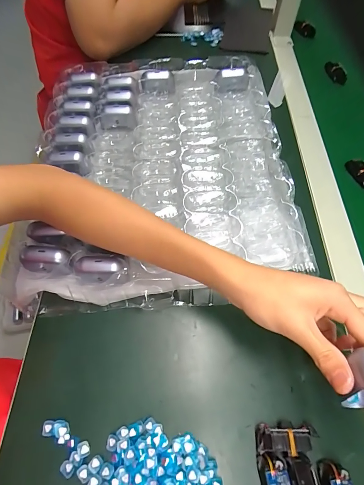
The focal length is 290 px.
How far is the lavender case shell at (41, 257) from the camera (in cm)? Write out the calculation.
Edge pixels: (19, 257), (68, 261)
Physical size: about 5.8 cm
Size in the image = sqrt((68 - 19)^2 + (261 - 257)^2) = 49 px
Distance from the camera = focal length * physical size / size in the image = 290 * 5.8 / 49 = 34.3 cm
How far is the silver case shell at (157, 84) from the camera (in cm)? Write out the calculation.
Edge pixels: (140, 82), (174, 82)
Physical size: about 6.3 cm
Size in the image = 174 - 140 = 34 px
Distance from the camera = focal length * physical size / size in the image = 290 * 6.3 / 34 = 53.7 cm
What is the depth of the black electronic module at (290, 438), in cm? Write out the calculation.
Edge pixels: (254, 435), (317, 436)
Physical size: about 5.7 cm
Size in the image = sqrt((317 - 254)^2 + (436 - 435)^2) = 63 px
Distance from the camera = focal length * physical size / size in the image = 290 * 5.7 / 63 = 26.2 cm
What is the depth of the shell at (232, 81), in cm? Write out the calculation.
Edge pixels: (215, 79), (248, 79)
Physical size: about 6.1 cm
Size in the image = 248 - 215 = 33 px
Distance from the camera = focal length * physical size / size in the image = 290 * 6.1 / 33 = 53.6 cm
